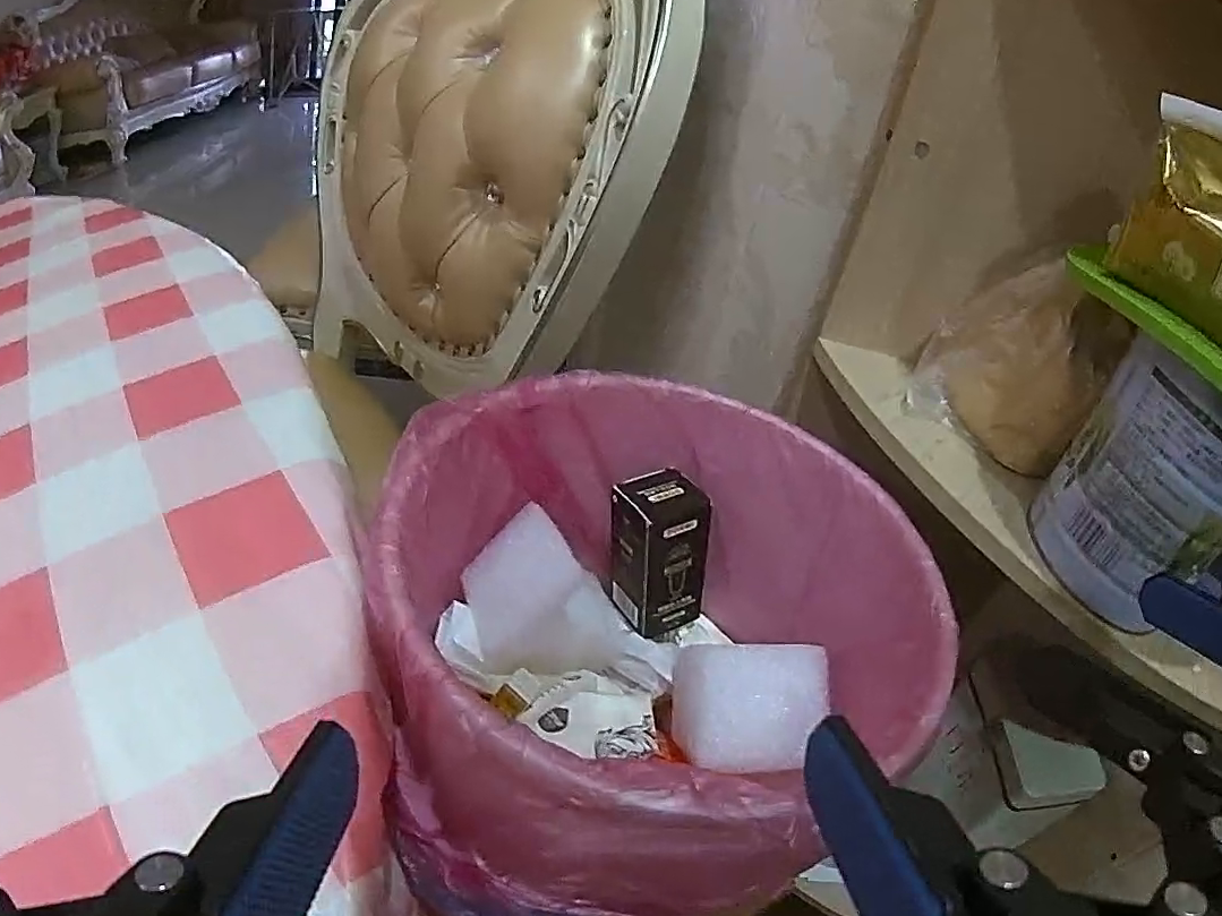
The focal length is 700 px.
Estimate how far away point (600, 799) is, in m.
0.186
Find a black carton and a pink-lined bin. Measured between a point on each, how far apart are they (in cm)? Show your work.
Black carton: at (660, 568), depth ≈ 36.7 cm
Pink-lined bin: at (643, 827), depth ≈ 18.9 cm
Difference across the image ≈ 7.4 cm
Depth difference = 36.7 − 18.9 = 17.8 cm
Distance = √(difference across the image² + depth difference²) = √(7.4² + 17.8²) = 19.3 cm
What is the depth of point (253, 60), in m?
3.590
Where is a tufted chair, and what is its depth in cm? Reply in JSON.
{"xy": [496, 147], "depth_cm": 48.1}
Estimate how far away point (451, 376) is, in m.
0.674
